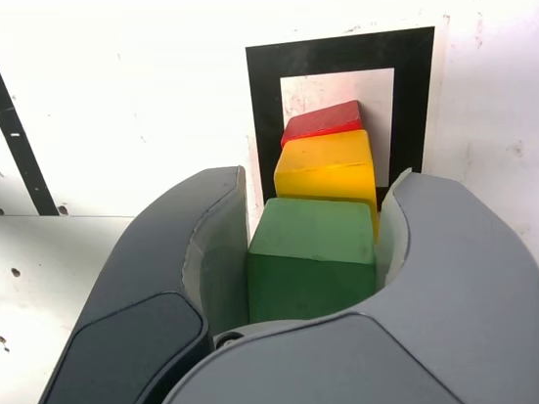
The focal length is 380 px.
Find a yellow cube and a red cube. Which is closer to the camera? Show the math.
Yellow cube: at (324, 166), depth ≈ 15.3 cm
Red cube: at (339, 117), depth ≈ 19.6 cm
Depths: 15.3 < 19.6
Closer to the camera: yellow cube
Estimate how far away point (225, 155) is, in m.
0.25
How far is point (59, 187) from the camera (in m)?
0.29
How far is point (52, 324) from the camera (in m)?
0.38
